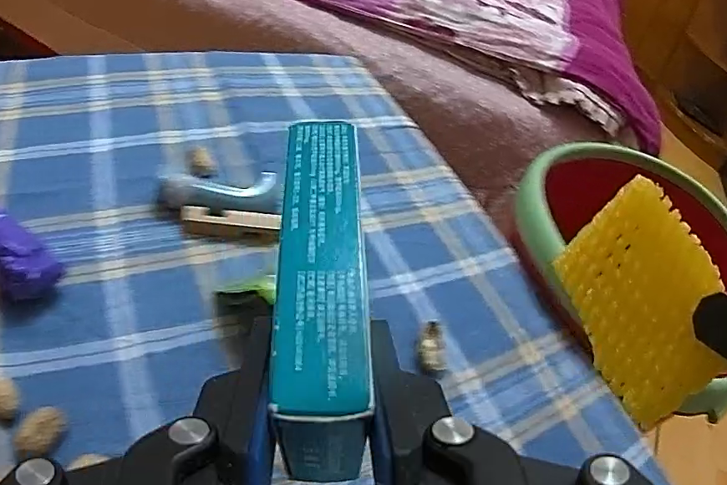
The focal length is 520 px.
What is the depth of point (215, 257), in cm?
26.8
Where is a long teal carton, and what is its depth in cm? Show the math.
Pixel: (319, 268)
Endpoints: (274, 303), (368, 300)
Apparent span = sqrt((368 - 274)^2 + (303 - 300)^2) = 94 px
Real span: about 2.0 cm
Depth = focal length * real span / apparent span = 520 * 2.0 / 94 = 11.1 cm
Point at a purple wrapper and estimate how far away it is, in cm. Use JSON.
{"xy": [7, 247], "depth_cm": 20.2}
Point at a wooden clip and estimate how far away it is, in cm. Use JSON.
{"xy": [230, 222], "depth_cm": 27.7}
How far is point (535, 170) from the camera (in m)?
0.356
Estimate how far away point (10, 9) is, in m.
1.134
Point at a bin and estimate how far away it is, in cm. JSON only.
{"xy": [535, 192], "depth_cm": 33.2}
